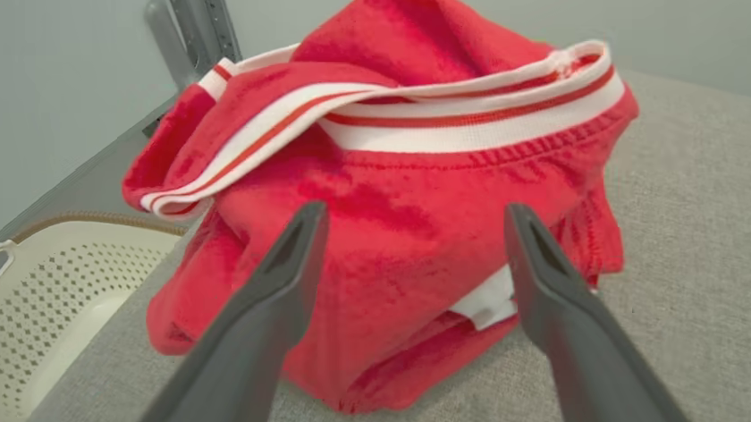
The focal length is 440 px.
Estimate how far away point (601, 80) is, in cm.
12.6
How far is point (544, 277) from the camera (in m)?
0.08
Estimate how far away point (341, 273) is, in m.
0.12
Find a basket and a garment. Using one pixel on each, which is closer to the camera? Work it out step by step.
Basket: at (29, 321), depth ≈ 55.3 cm
Garment: at (404, 180), depth ≈ 12.8 cm
Depths: 12.8 < 55.3
Answer: garment
